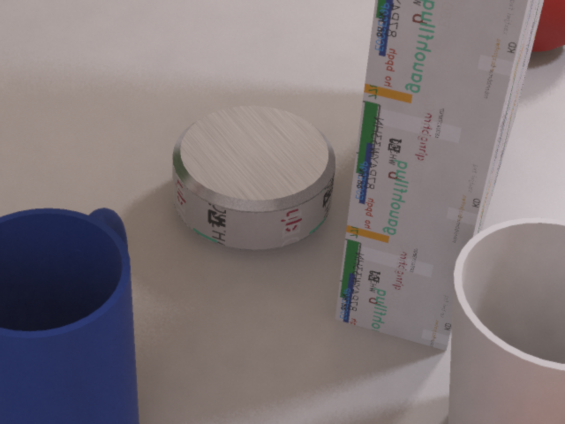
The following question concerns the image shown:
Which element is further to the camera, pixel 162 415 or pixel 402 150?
pixel 162 415

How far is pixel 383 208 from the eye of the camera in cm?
48.3

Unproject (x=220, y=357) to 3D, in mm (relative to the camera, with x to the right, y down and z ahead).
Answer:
(-29, 68, 518)

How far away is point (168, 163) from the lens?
61.9cm

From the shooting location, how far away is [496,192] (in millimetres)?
616

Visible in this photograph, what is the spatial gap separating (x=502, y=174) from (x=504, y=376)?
23.0cm

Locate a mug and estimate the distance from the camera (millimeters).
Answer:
(58, 291), 452 millimeters

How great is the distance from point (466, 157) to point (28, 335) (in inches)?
7.41

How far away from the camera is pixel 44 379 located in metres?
0.393

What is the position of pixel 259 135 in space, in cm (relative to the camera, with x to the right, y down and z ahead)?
(-1.2, -4.0, 58.5)

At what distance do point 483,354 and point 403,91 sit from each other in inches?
4.23

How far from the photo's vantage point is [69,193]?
59.7 centimetres

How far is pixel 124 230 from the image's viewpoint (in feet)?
1.536

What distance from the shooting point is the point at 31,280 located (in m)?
0.445

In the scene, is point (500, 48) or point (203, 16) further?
point (203, 16)

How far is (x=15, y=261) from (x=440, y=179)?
0.577 feet

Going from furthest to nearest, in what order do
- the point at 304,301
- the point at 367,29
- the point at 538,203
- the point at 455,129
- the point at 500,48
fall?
the point at 367,29, the point at 538,203, the point at 304,301, the point at 455,129, the point at 500,48

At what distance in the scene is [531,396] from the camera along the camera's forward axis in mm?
417
